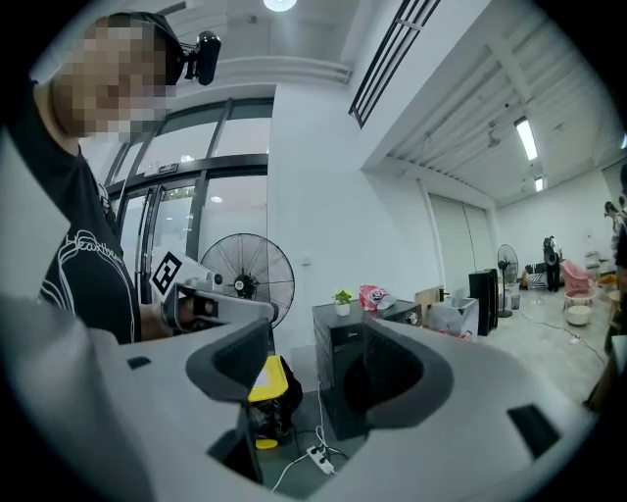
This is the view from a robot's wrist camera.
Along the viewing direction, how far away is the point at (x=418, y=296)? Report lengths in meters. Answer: The point at (x=418, y=296) sits about 1.601 m away.
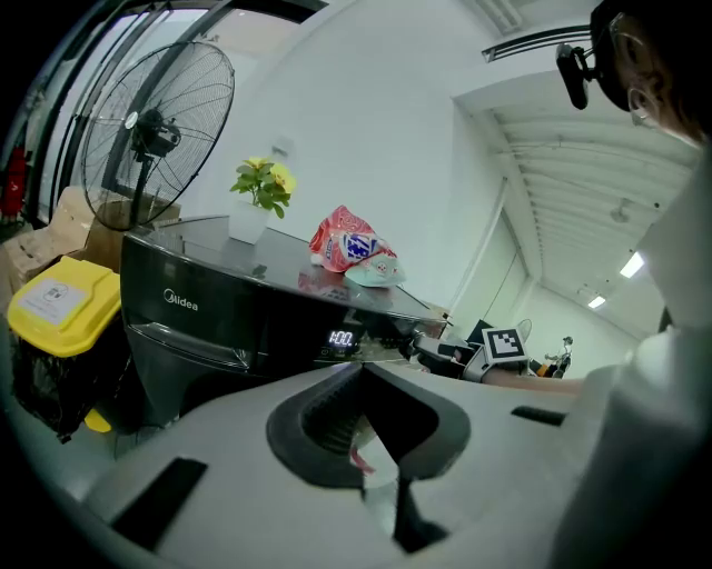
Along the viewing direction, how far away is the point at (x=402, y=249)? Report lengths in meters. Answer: The point at (x=402, y=249) sits about 1.178 m away.
